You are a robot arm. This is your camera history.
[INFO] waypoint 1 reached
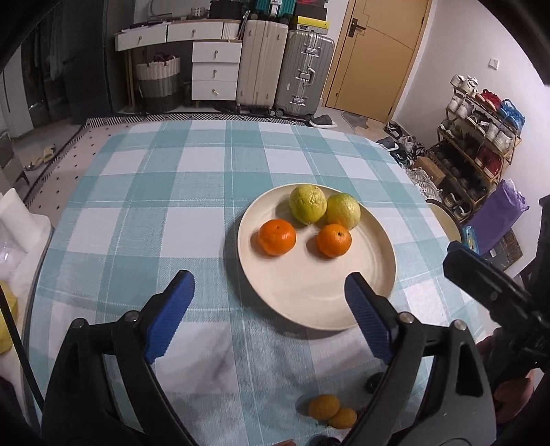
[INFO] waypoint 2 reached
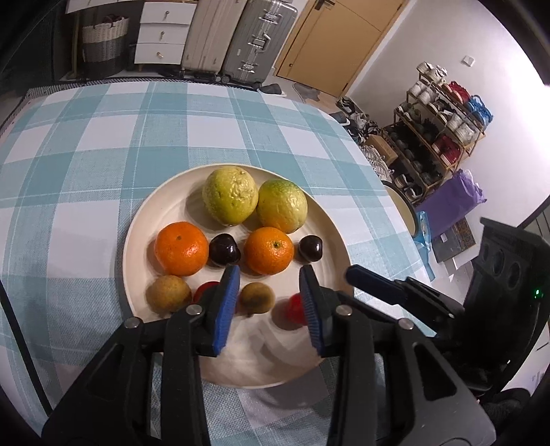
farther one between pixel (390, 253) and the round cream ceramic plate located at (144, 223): pixel (390, 253)
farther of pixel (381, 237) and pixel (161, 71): pixel (161, 71)
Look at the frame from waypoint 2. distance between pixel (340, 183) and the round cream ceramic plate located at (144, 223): 10.9 inches
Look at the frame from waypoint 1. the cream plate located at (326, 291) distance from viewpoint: 8.9 inches
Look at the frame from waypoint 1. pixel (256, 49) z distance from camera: 49.6 inches
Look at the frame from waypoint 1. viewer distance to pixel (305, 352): 7.3 inches
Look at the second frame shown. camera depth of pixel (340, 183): 12.6 inches
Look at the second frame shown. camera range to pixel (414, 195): 56.0 inches
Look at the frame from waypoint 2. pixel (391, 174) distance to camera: 60.3 inches
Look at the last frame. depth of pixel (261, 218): 7.9 inches
